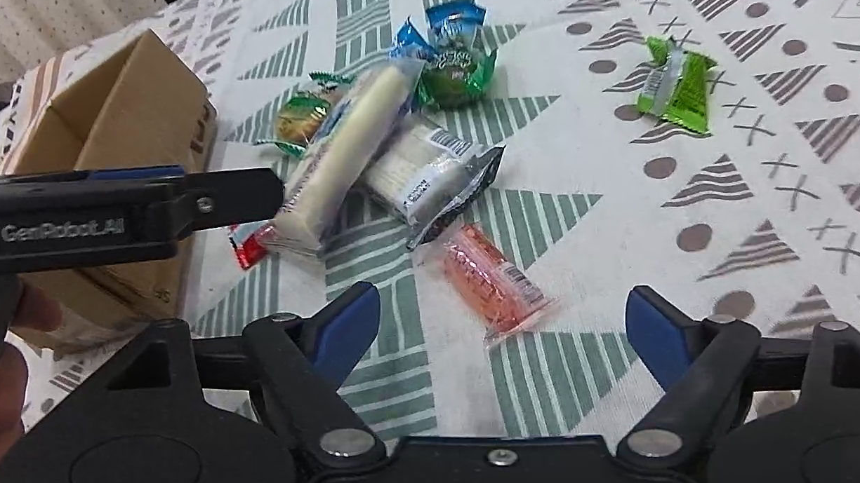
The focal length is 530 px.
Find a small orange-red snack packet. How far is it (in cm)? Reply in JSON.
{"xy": [500, 294], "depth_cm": 22.8}
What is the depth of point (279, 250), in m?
0.290
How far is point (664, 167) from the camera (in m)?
0.266
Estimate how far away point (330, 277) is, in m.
0.274
